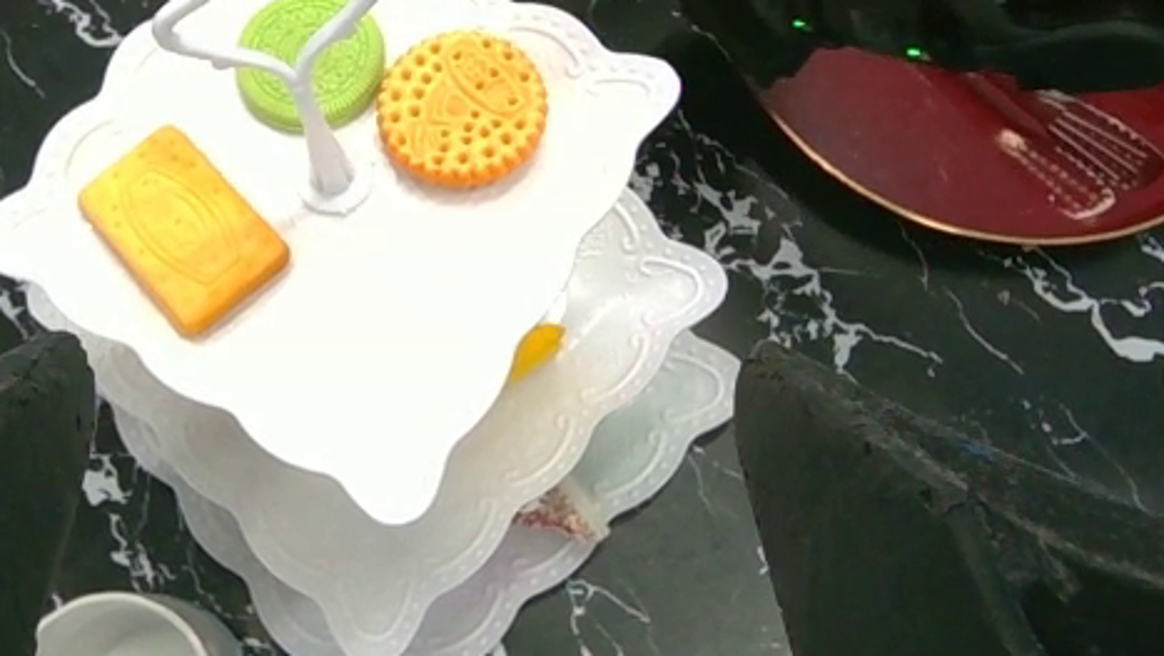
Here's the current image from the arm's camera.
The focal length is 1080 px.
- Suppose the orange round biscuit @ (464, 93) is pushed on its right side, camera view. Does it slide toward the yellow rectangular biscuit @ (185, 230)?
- yes
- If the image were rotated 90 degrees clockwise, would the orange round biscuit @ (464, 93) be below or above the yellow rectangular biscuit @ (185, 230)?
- below
